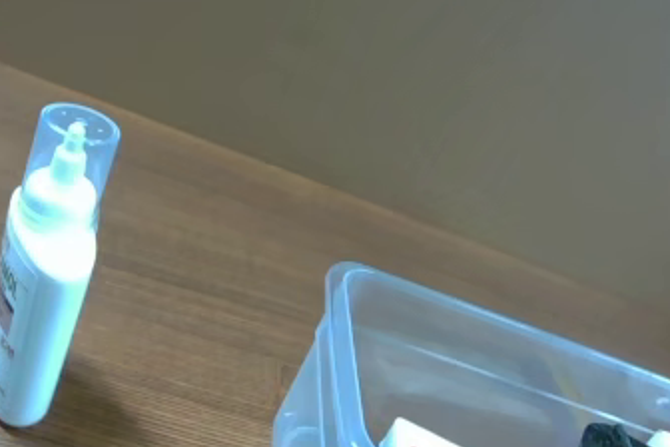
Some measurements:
(1) Seen from the wrist camera, is moving the container near [417, 356] toward the small white bottle a move to the right or to the left?
Solution: left
(2) is a 0.02 m opening between the fingers too small for the small white bottle? Write 1 for yes and 0 for no.
Solution: 1
(3) To land on the small white bottle, should the container near [417, 356] move up or down on screen?
Solution: up
